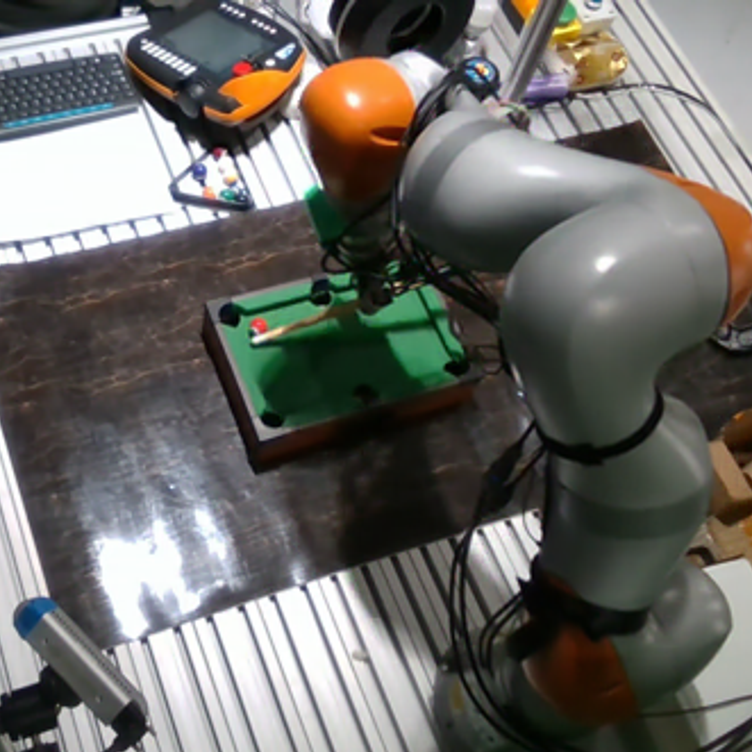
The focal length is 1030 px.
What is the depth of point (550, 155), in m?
0.90
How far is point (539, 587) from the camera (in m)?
0.96
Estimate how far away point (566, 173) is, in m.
0.88
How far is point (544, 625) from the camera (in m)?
0.96
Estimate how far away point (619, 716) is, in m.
0.96
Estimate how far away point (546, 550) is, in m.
0.96
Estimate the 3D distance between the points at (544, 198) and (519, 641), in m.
0.42
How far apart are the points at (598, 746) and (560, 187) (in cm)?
52.9
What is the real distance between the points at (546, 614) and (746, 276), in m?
0.35
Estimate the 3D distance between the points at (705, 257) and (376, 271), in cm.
57.6
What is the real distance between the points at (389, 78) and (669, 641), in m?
0.62
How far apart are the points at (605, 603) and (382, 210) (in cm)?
50.5
